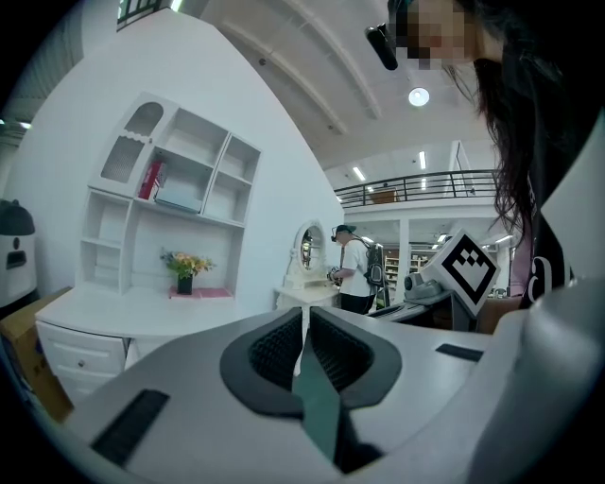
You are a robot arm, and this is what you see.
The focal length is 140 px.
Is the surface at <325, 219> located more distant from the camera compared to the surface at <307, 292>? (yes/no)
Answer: yes
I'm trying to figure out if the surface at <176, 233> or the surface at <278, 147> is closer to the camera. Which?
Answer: surface at <176, 233>
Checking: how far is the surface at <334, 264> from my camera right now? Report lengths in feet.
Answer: 7.5
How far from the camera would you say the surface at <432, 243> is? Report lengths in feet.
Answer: 14.5
